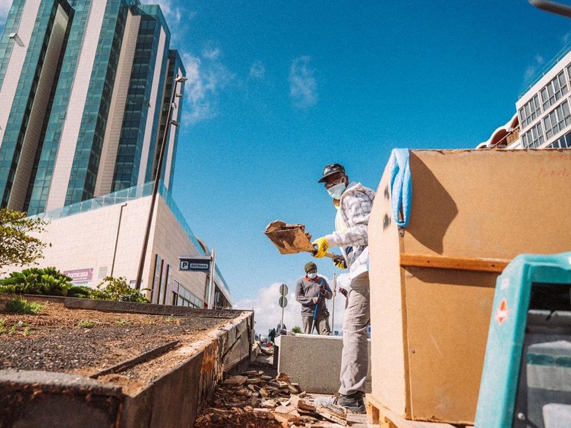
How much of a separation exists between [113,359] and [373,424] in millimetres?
1606

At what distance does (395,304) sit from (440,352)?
33 centimetres

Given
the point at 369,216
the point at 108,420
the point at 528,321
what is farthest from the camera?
the point at 369,216

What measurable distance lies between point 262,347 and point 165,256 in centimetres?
1650

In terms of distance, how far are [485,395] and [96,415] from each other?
1.20 meters

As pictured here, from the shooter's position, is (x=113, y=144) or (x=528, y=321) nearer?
(x=528, y=321)

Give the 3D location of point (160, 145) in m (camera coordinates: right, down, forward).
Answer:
(-19.46, -10.62, 61.04)

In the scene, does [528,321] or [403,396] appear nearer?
[528,321]

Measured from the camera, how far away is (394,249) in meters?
2.26

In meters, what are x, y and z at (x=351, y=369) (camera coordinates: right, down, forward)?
(0.54, 1.29, 3.39)

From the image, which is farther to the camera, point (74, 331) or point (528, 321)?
point (74, 331)

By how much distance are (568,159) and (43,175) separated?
51.6 meters

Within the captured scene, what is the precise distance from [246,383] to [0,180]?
5303 centimetres

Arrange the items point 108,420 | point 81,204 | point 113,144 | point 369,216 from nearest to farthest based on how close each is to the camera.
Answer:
point 108,420 → point 369,216 → point 81,204 → point 113,144

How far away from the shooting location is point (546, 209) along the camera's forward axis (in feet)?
7.12

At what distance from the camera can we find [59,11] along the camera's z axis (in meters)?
55.8

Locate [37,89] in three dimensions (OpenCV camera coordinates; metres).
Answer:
(-33.01, -16.59, 51.33)

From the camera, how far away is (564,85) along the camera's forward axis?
42785mm

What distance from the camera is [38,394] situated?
1.07 metres

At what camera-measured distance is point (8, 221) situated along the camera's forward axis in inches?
810

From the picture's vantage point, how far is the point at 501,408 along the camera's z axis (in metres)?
1.24

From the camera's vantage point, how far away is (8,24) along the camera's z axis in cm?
5374

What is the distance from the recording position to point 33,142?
50478mm
